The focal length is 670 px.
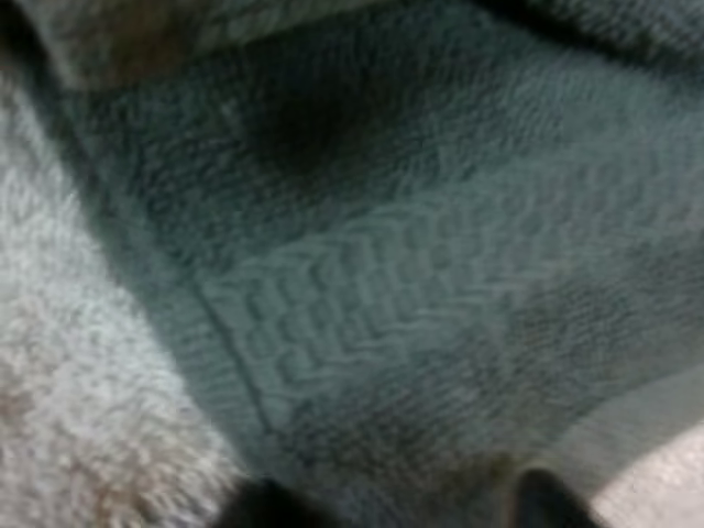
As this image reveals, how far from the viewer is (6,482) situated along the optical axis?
0.318 feet
